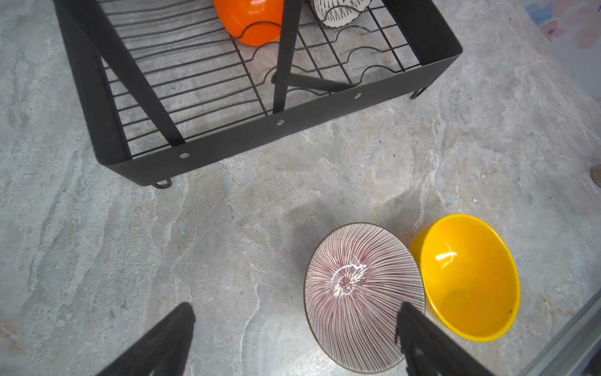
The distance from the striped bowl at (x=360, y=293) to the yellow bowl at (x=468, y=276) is 13 cm.
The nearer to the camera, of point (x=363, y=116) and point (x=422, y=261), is point (x=422, y=261).
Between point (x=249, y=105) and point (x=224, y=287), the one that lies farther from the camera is point (x=249, y=105).
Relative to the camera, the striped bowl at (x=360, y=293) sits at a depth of 23 cm.
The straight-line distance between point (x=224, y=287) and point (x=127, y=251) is 10 cm.
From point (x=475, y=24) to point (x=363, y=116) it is 32 cm.
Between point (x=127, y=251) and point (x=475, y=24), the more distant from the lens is point (x=475, y=24).
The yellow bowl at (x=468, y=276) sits 24 cm from the camera.
